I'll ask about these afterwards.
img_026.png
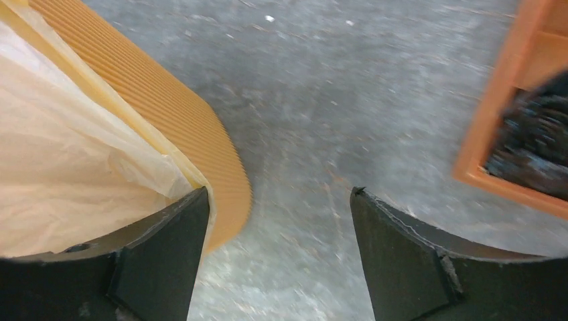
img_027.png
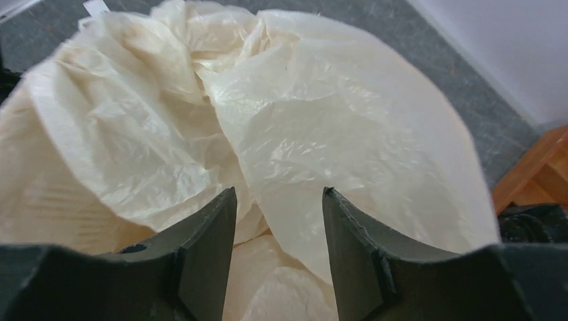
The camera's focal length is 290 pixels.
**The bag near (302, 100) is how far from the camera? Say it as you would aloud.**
Six inches.

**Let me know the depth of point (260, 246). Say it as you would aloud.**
Nine inches.

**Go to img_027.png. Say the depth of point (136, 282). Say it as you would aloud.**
Two inches.

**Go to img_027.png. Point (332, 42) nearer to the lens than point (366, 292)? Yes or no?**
No.

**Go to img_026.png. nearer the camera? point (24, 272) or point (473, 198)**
Point (24, 272).

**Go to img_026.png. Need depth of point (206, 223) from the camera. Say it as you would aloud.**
Six inches.

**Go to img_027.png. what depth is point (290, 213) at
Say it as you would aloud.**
Seven inches.

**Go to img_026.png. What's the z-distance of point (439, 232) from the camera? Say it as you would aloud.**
Three inches.

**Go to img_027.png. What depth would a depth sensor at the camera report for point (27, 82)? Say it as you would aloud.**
Six inches.

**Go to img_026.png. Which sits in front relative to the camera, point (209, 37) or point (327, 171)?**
Point (327, 171).

